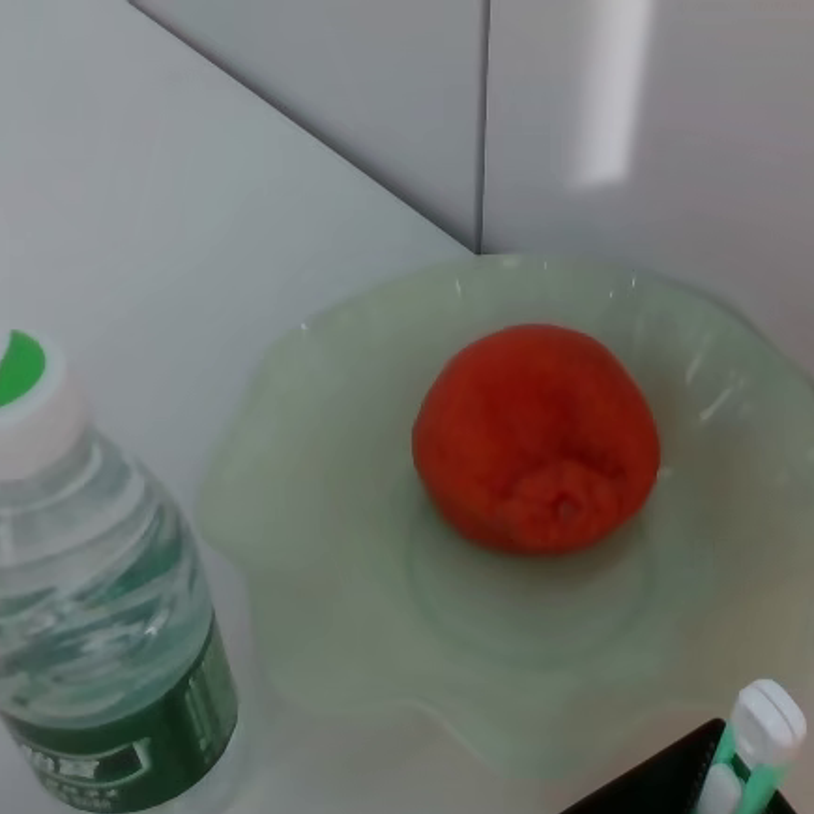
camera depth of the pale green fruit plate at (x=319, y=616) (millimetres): 398
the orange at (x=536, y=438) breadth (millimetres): 82
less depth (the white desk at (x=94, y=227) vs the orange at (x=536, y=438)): orange
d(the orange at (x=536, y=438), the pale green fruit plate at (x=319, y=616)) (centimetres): 10
